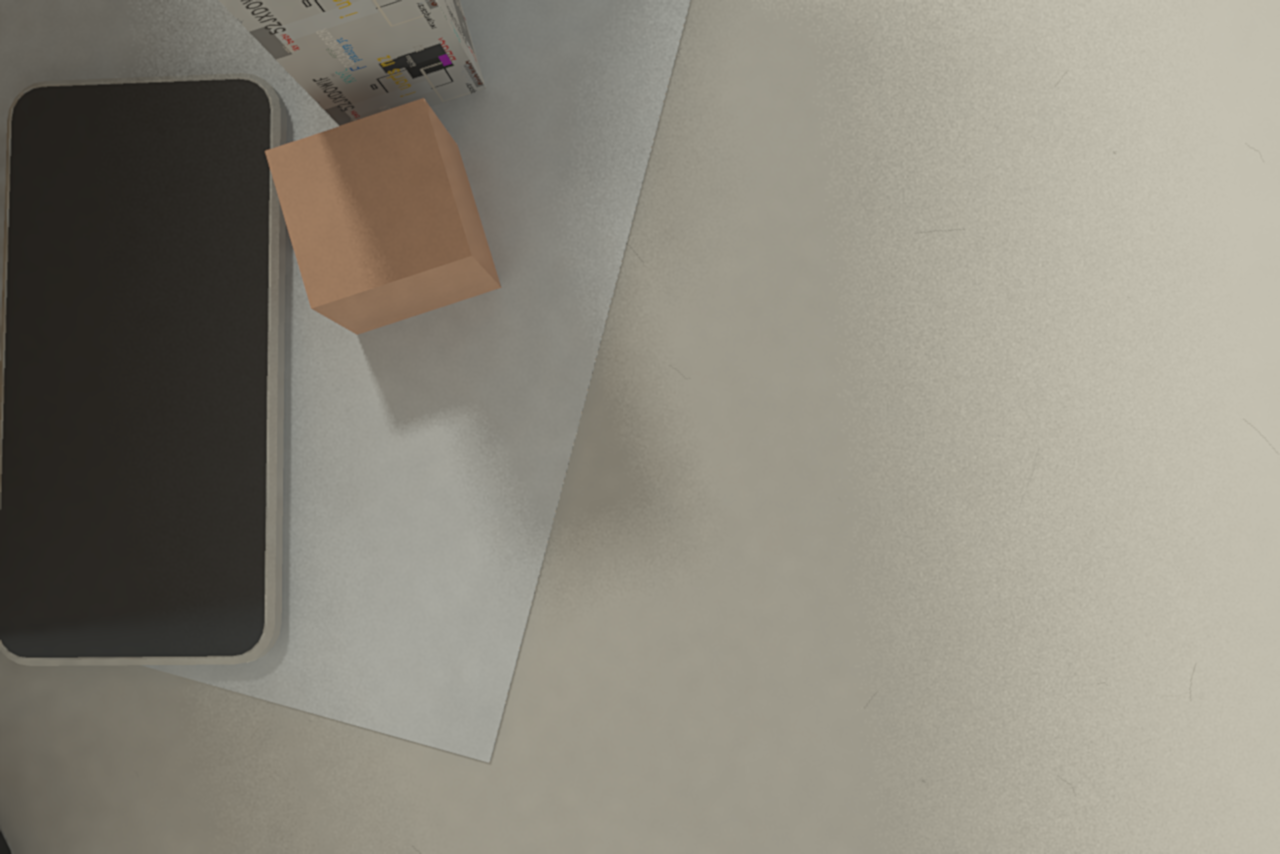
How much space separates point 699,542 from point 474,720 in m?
0.07

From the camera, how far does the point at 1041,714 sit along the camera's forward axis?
0.35 m

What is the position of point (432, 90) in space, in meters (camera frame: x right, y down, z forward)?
(-0.051, -0.083, 0.364)

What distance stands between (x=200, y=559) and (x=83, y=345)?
62 millimetres

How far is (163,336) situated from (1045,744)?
235 mm

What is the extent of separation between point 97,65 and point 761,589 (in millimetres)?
217

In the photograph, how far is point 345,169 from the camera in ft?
1.10

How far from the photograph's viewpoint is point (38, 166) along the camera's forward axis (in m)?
0.37

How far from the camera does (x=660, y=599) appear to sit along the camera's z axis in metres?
0.36

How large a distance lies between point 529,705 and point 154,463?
0.11m

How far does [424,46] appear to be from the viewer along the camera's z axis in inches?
13.25

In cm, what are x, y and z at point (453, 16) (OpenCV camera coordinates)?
(-4.3, -9.6, 34.5)

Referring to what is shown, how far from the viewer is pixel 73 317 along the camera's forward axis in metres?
0.37

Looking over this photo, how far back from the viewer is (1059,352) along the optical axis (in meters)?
0.36

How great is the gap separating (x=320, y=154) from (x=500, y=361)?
0.220ft

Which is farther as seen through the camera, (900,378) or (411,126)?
(900,378)

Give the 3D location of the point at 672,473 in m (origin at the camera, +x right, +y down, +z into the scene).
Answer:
(0.008, 0.011, 0.362)

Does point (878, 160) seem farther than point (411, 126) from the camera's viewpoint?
Yes

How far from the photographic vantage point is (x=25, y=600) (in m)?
0.36

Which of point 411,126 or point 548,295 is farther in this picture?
point 548,295

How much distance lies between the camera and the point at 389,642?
1.191 ft
